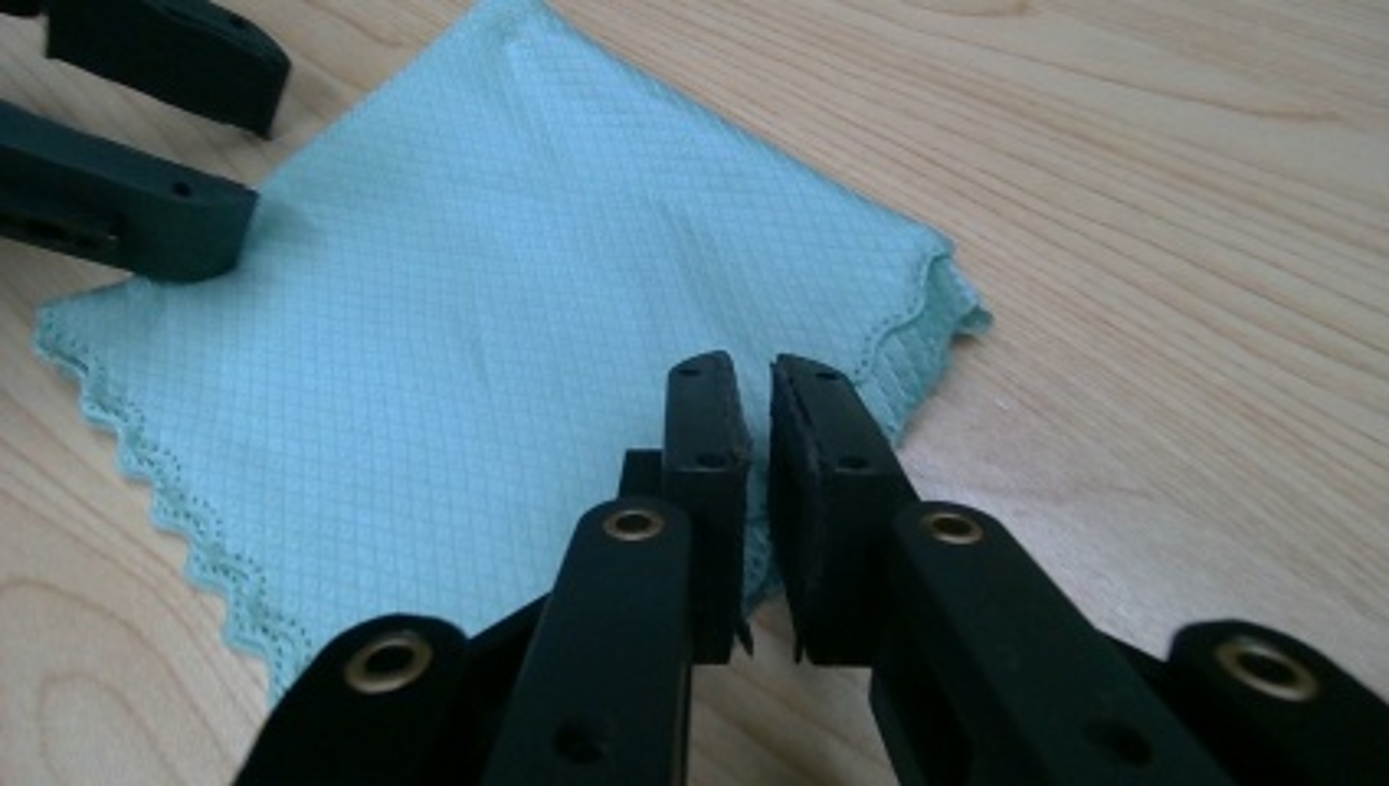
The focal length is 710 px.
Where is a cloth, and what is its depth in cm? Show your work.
Pixel: (378, 401)
Edges: (192, 543), (784, 155)
Span in pixels = √((784 − 192)² + (543 − 155)²) = 708 px
Real span ≈ 12.5 cm
Distance from the camera = focal length × real span / span in pixels = 710 × 12.5 / 708 = 12.5 cm
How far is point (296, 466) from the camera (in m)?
0.120
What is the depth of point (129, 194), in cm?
11.7
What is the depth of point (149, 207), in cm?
12.0
